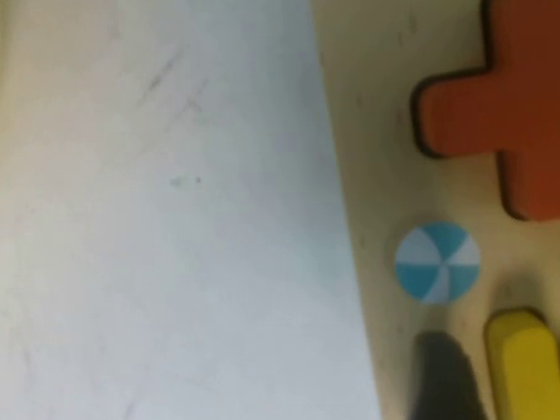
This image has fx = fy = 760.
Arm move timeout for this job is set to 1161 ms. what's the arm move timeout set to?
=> 1161 ms
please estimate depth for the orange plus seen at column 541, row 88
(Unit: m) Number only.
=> 0.107
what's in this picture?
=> A close-up of a pale board with part of an orange-red cross-shaped piece, a yellow piece and a round blue and white mark, beside a scuffed white surface, with a blurry dark shape at the bottom.
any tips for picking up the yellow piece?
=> Grip it gently by its sides and lift straight up so it doesn't catch on the board.
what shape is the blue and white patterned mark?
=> It's a circle split into alternating blue and white wedges.
